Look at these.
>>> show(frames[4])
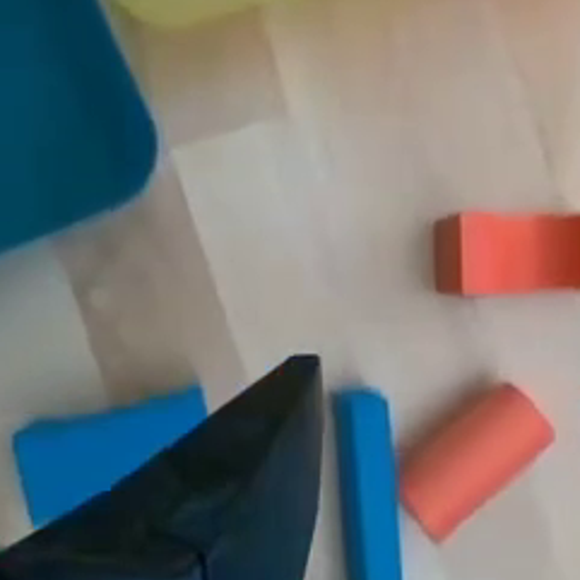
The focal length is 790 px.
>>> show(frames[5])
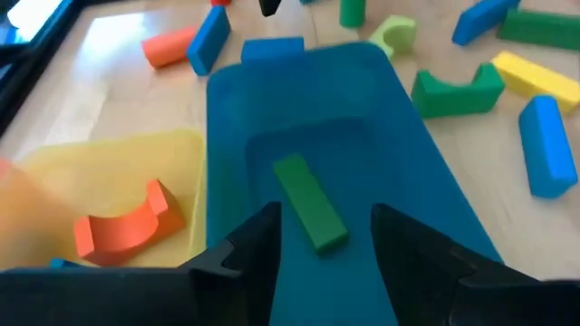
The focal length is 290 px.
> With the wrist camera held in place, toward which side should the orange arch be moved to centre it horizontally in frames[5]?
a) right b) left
a
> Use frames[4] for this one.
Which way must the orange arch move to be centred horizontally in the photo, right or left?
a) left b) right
a
